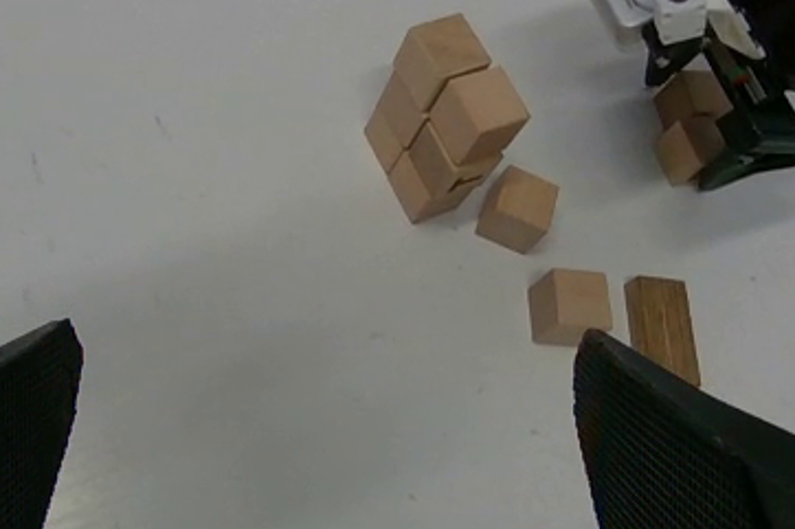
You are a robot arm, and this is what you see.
Operator: If pixels are streamed from the bottom row upward, does the tower arrive after the wood blocks?
Robot: Yes.
Operator: Which side edge of the image is the wood blocks not close to, right or left?
Robot: Left.
Operator: If you slide a sheet of paper down over the printed photo from its top edge, which of the tower or the wood blocks gets hidden first?
Robot: The tower.
